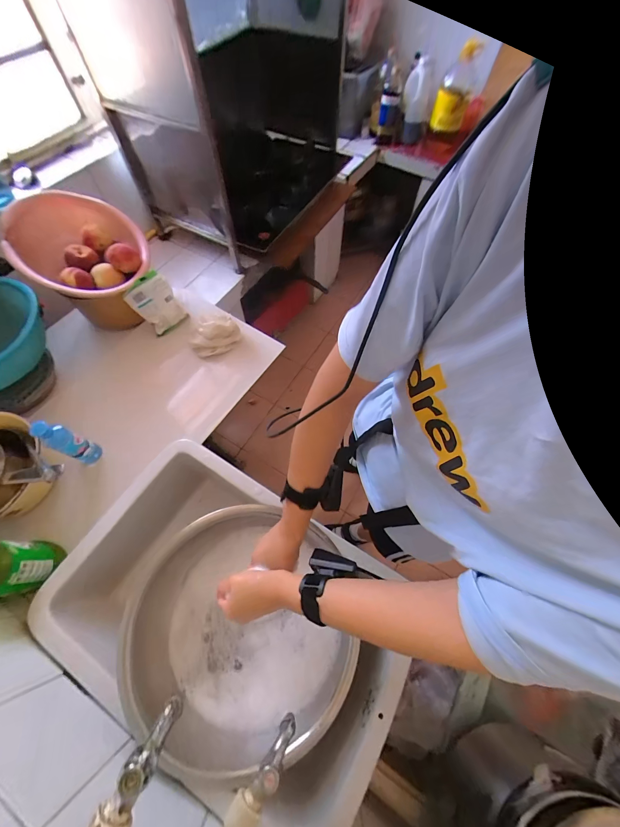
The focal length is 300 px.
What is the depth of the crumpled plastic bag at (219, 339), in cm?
81.5
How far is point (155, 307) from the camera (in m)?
0.783
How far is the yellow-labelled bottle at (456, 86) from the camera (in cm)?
121.1
